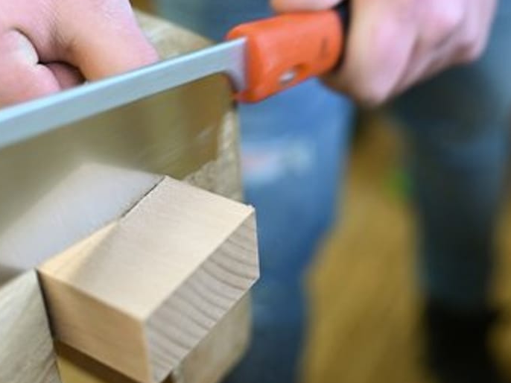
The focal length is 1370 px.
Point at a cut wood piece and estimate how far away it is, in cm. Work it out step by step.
Position in the image: (152, 279)
Edges: (60, 340), (252, 210)
Span in the image = √((252 - 60)² + (340 - 210)²) = 232 px
Real span ≈ 8.9 cm
Distance = focal length × real span / span in the image = 1370 × 8.9 / 232 = 52.6 cm
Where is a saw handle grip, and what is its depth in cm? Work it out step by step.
Position in the image: (288, 49)
Edges: (235, 95), (346, 20)
Span in the image = √((346 - 235)² + (95 - 20)²) = 134 px
Real span ≈ 6.3 cm
Distance = focal length × real span / span in the image = 1370 × 6.3 / 134 = 64.4 cm
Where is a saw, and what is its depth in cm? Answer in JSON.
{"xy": [56, 170], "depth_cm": 51.5}
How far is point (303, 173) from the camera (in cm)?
90.3
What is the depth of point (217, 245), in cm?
52.8
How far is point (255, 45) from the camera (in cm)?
61.0
